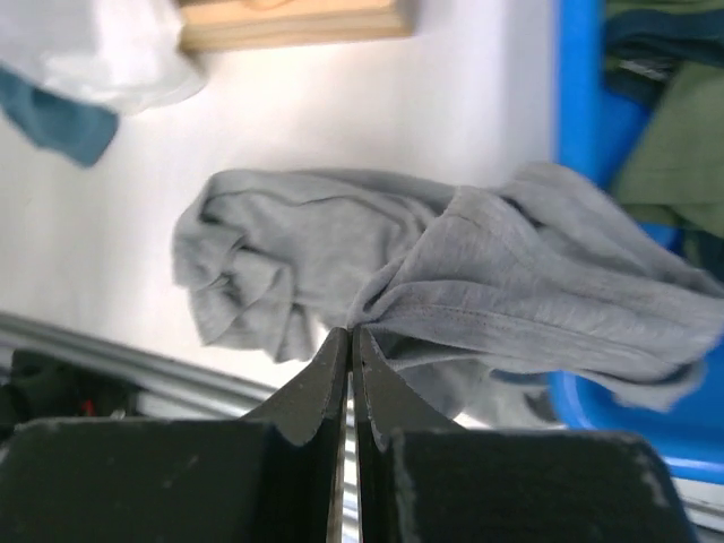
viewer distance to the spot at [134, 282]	0.479 m
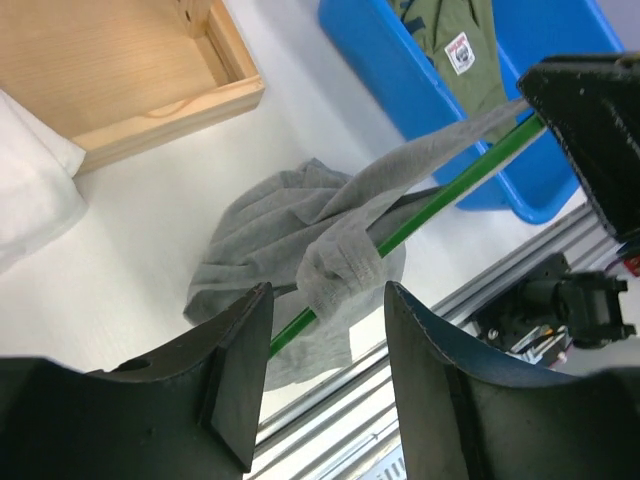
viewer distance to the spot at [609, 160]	0.155 m
